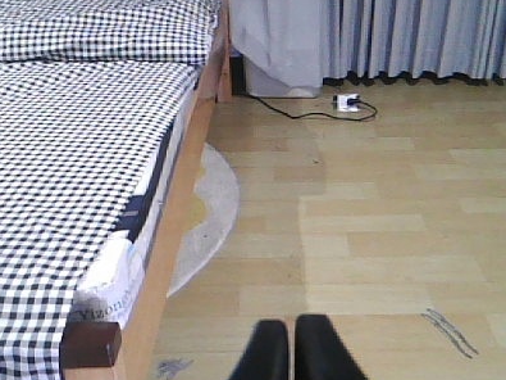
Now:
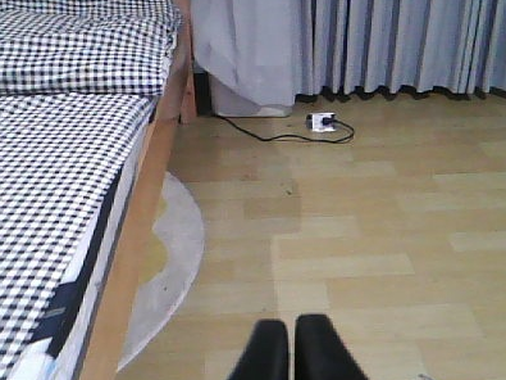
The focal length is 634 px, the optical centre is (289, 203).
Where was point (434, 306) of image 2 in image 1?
[444, 256]
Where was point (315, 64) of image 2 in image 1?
[342, 50]
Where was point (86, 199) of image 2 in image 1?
[148, 139]
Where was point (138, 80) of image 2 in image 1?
[186, 50]
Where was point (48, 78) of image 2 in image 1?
[109, 47]
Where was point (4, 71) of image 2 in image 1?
[72, 40]
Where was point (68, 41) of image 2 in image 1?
[126, 16]
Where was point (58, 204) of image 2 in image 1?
[125, 141]
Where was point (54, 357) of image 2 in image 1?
[132, 242]
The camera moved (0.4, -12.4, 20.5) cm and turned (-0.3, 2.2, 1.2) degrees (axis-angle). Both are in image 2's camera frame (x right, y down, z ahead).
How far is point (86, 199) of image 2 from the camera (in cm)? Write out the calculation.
In image 1: (148, 139)
Lens distortion: small
With the camera's turn undone = (148, 139) rotated by (0.3, -2.2, -1.2) degrees = (121, 138)
Parallax in y = 138 - 199 = -61 px
Pixels from centre = 138 - 203 = -65 px
Depth = (focal length * move down - pixels from centre * move ahead) / parallax = (634 * (-12.4) - (-65) * 20.5) / (-61) = (-7861.6 - (-1332.5)) / (-61) = -6529.1 / (-61) = 107.0 cm
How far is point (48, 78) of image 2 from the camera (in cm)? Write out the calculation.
In image 1: (109, 47)
Lens distortion: small
With the camera's turn undone = (109, 47) rotated by (0.3, -2.2, -1.2) degrees = (79, 46)
Parallax in y = 46 - 78 = -32 px
Pixels from centre = 46 - 203 = -157 px
Depth = (focal length * move down - pixels from centre * move ahead) / parallax = (634 * (-12.4) - (-157) * 20.5) / (-32) = (-7861.6 - (-3218.5)) / (-32) = -4643.1 / (-32) = 145.1 cm
